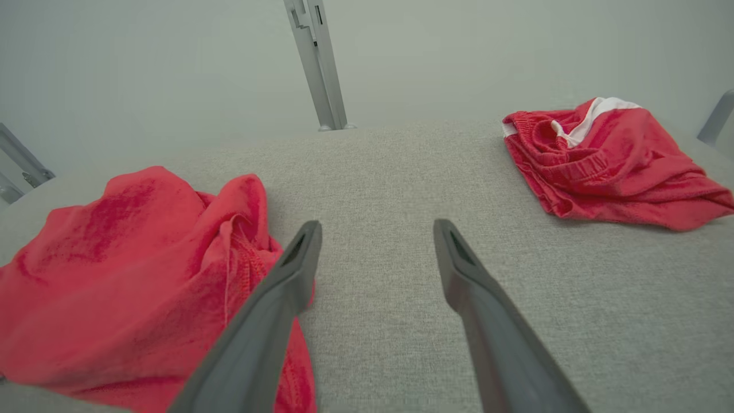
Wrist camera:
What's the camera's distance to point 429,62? approx. 628 millimetres
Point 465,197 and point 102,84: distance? approx. 958 millimetres
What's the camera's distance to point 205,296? approx. 166 millimetres
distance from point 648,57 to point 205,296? approx. 909 millimetres
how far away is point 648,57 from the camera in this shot approx. 585 millimetres
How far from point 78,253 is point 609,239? approx. 480 millimetres
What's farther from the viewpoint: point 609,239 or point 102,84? point 102,84
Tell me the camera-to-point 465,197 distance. approx. 273 millimetres
